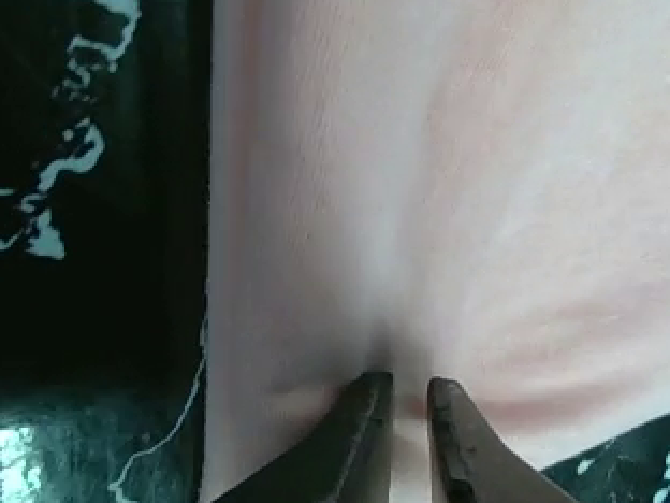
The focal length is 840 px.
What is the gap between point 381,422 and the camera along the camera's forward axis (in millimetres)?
135

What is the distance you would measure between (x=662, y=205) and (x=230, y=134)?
0.09 meters

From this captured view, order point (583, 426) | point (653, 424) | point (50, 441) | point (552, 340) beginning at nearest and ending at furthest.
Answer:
point (50, 441), point (552, 340), point (583, 426), point (653, 424)

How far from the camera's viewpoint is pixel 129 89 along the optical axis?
10.0cm

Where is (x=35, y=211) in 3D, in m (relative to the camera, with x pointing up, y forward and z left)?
(0.005, 0.101, 0.035)

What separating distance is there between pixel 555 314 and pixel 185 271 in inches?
3.06

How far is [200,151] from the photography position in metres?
0.11

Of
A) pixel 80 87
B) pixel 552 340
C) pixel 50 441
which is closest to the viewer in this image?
pixel 80 87

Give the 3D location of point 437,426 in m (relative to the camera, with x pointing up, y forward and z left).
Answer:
(-0.026, 0.121, -0.015)

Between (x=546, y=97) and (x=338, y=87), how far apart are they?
0.04 meters

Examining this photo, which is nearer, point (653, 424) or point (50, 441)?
point (50, 441)

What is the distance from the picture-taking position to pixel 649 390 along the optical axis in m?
0.19

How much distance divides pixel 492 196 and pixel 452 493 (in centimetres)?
6.1

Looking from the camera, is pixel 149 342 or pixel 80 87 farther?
pixel 149 342

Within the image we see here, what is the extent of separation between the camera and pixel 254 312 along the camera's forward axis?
4.96 inches

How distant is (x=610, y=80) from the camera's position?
0.459 ft

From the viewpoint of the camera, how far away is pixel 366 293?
136 mm

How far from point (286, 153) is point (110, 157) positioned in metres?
0.02

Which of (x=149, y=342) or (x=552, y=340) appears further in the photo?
(x=552, y=340)

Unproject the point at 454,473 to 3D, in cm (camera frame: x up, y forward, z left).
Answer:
(-2.6, 9.7, -1.4)

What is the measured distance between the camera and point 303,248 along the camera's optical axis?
0.12 metres

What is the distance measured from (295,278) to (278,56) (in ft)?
0.11

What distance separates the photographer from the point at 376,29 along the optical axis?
112mm
